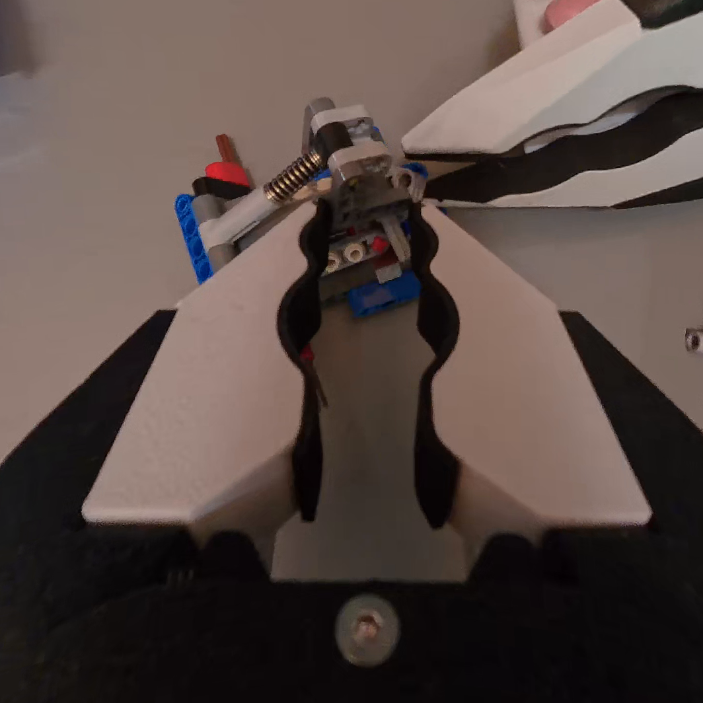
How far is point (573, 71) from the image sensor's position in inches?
4.68

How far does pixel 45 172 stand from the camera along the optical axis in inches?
7.15

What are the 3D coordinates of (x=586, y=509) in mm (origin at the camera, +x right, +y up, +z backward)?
(29, -18, -68)

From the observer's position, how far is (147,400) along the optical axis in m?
0.082

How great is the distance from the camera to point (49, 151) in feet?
0.599

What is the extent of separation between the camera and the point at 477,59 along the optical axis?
0.201m

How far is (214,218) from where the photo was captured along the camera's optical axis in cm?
15.2

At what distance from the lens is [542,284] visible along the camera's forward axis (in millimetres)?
192

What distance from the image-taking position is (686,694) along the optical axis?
0.051m

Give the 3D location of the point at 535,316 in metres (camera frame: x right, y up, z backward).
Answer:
(0.033, 0.007, -0.094)

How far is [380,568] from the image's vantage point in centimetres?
17.7

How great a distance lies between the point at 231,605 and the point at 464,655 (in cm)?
2.2

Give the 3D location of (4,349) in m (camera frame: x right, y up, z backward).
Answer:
(-0.109, 0.004, -0.175)
